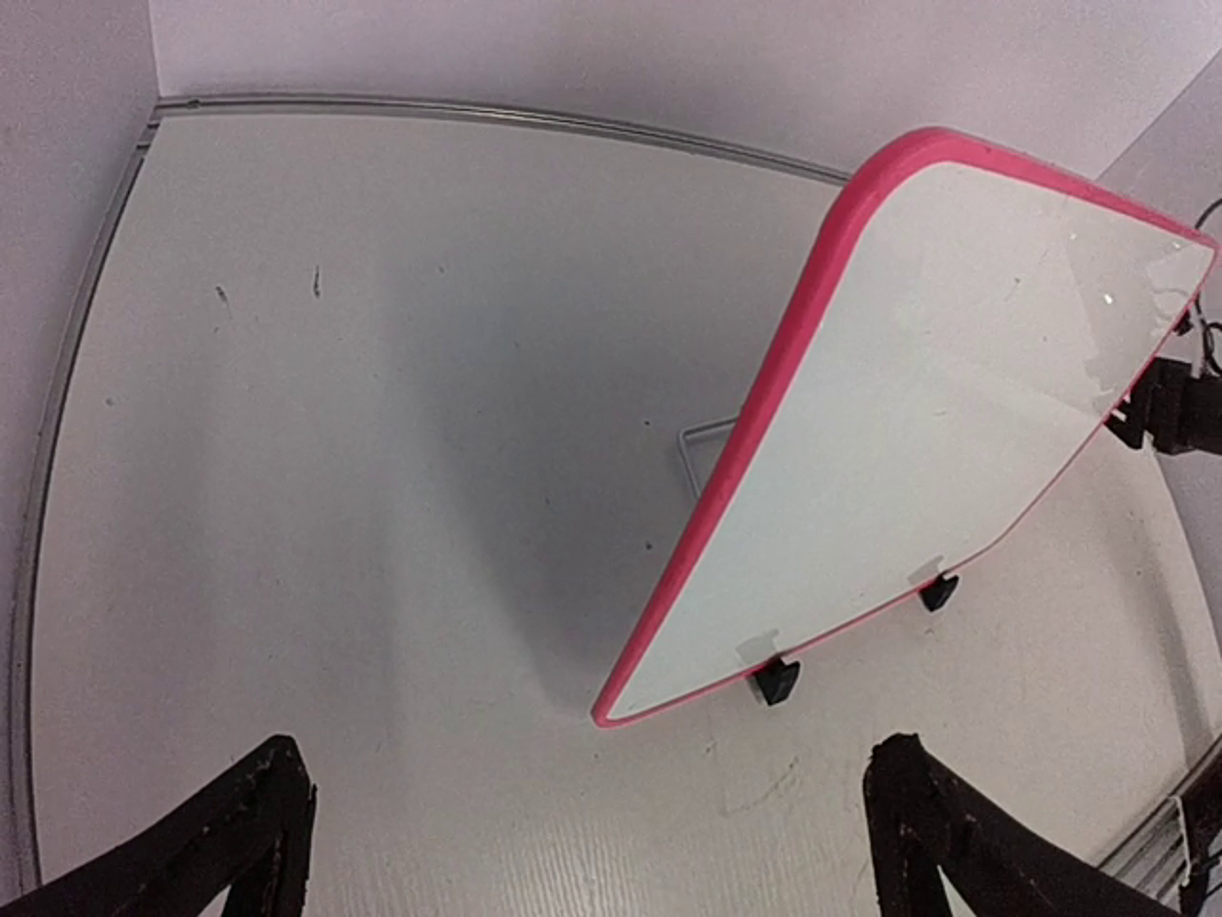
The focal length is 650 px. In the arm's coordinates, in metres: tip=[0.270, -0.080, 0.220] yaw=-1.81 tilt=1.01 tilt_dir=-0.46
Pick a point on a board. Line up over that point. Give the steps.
Board: at (917, 421)
Where the gripper would land: (449, 781)
Gap right in the image ≈ 0.110 m
Gap up in the image ≈ 0.098 m
Image right, in the arm's axes = (cos(yaw), sin(yaw)) = (cos(-1.81), sin(-1.81)) = (-0.237, -0.972)
Image up, in the arm's axes = (-sin(yaw), cos(yaw)) = (0.972, -0.237)
Move = gap right × image right + gap up × image up = 0.110 × (-0.237, -0.972) + 0.098 × (0.972, -0.237) = (0.069, -0.130) m
Target = tip + move = (0.270, -0.080) + (0.069, -0.130) = (0.339, -0.210) m
Distance to move = √(0.069² + (-0.130)²) = 0.147 m
Lined up before the move (within 0.02 m)? 0.147 ≥ 0.02, so no
